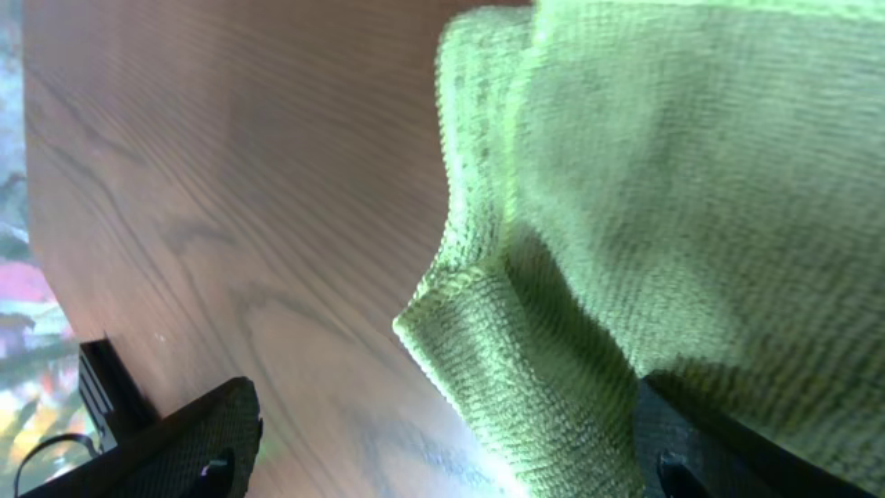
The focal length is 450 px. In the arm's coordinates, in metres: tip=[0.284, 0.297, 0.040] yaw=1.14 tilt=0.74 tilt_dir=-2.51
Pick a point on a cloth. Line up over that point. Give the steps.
Cloth: at (661, 125)
Spot straight below the gripper: (480, 387)
Error right in the picture: about 0.034 m
Error up in the picture: about 0.060 m
Picture right, in the arm's axes = (cos(yaw), sin(yaw)) = (cos(1.14), sin(1.14)) = (0.418, 0.909)
Picture up, in the arm's axes = (-sin(yaw), cos(yaw)) = (-0.909, 0.418)
Move = error right * picture right + error up * picture up = 0.034 * (0.418, 0.909) + 0.060 * (-0.909, 0.418) = (-0.040, 0.056) m
New position = tip + move = (0.284, 0.297) + (-0.040, 0.056) = (0.244, 0.353) m
Length of the move = sqrt((-0.040)^2 + 0.056^2) = 0.069 m
Lined up before moving (within 0.02 m)? 0.069 >= 0.02, so no
